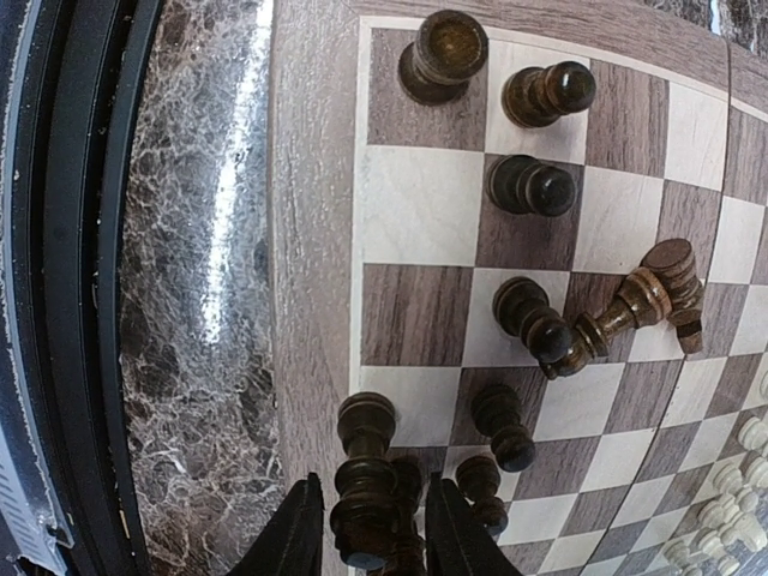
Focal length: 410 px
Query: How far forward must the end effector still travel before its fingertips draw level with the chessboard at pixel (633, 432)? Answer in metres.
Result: 0.032
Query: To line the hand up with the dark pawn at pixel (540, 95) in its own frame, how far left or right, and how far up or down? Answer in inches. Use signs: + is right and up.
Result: (+1.4, +3.6)
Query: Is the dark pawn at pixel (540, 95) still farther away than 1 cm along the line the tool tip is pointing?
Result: Yes
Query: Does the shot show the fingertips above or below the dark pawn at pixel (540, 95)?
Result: Below
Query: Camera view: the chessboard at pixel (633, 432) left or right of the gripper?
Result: right
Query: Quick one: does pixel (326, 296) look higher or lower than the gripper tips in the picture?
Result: Higher
